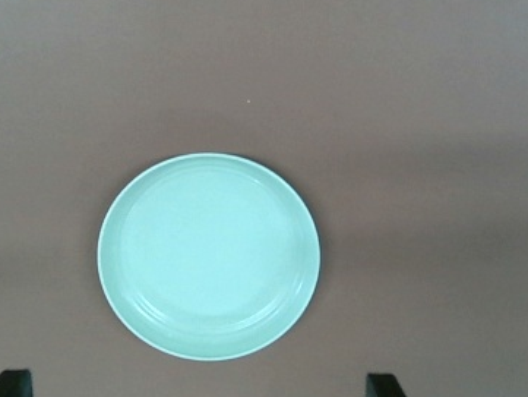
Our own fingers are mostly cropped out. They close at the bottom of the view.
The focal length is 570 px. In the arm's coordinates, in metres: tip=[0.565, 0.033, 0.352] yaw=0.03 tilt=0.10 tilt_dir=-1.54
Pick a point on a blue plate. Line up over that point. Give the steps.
Blue plate: at (206, 242)
Going straight down, the gripper lands at: (225, 165)
Gap right in the image ≈ -0.019 m
Gap up in the image ≈ -0.073 m
Image right, in the arm's axes = (cos(yaw), sin(yaw)) = (cos(0.03), sin(0.03)) = (1.000, 0.030)
Image up, in the arm's axes = (-sin(yaw), cos(yaw)) = (-0.030, 1.000)
Move = gap right × image right + gap up × image up = -0.019 × (1.000, 0.030) + (-0.073) × (-0.030, 1.000) = (-0.017, -0.074) m
Target = tip + move = (0.565, 0.033) + (-0.017, -0.074) = (0.548, -0.041) m
Distance to move = √((-0.017)² + (-0.074)²) = 0.076 m
Lined up to begin with (within 0.02 m)? 0.076 ≥ 0.02, so no
